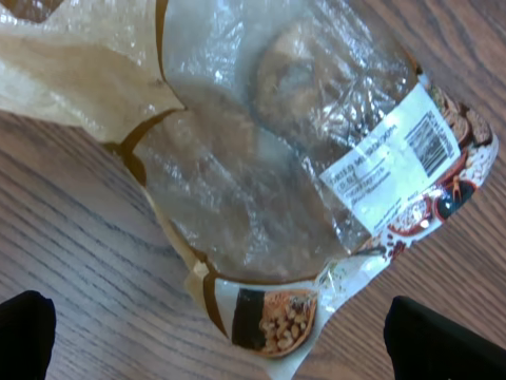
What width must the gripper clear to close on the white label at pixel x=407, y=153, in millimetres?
48 millimeters
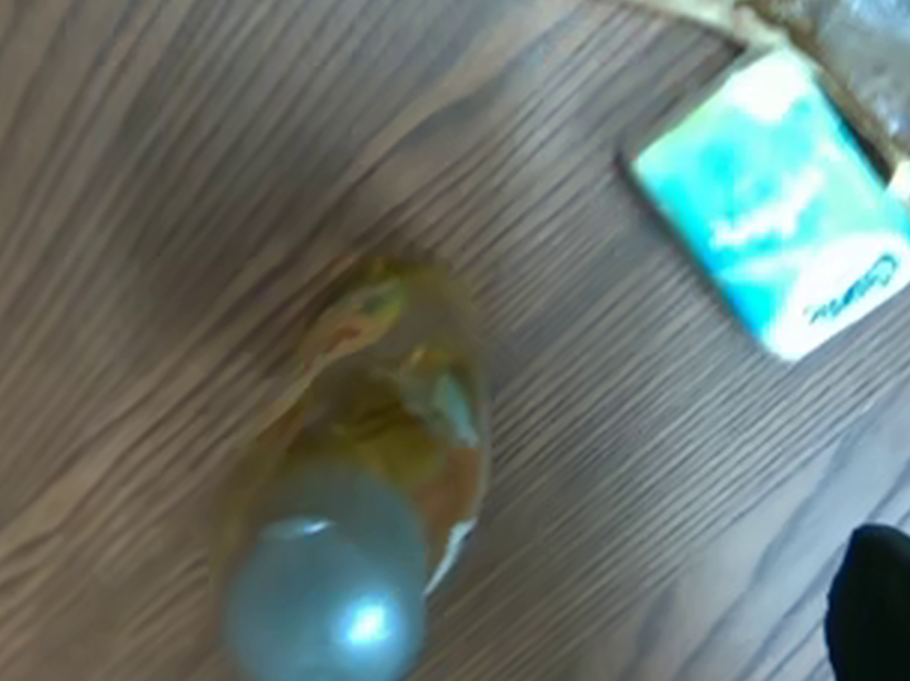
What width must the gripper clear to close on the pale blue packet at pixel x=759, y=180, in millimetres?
49 millimeters
